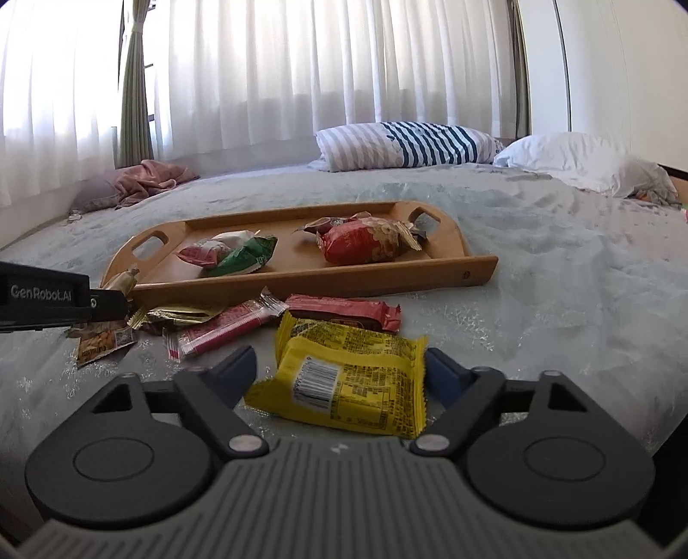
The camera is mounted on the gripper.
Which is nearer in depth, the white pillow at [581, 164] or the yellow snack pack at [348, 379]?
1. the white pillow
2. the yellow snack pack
2
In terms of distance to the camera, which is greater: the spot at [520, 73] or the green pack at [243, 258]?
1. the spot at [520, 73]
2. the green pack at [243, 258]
1
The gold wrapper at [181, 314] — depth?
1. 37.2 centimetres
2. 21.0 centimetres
2
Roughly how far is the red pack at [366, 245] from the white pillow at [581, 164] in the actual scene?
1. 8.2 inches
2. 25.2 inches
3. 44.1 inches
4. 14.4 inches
3
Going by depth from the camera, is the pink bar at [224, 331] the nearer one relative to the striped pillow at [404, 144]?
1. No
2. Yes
2
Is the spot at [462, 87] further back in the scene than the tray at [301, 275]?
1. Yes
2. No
1
